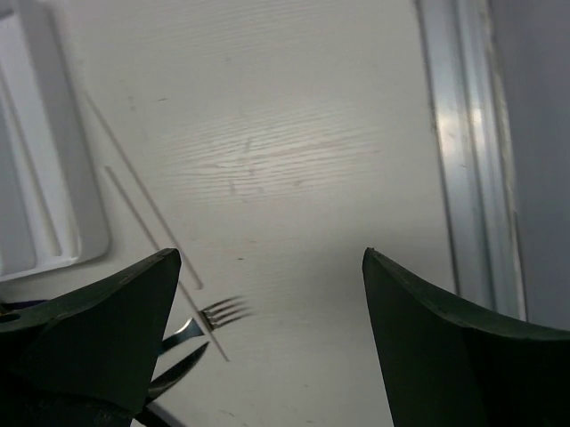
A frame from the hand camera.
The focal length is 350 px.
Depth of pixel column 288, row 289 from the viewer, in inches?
13.2

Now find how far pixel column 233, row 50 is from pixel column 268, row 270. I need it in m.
0.210

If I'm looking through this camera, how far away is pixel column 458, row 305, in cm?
8.8

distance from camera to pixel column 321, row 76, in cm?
31.3

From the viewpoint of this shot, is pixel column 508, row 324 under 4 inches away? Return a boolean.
true

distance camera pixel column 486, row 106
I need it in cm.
30.0

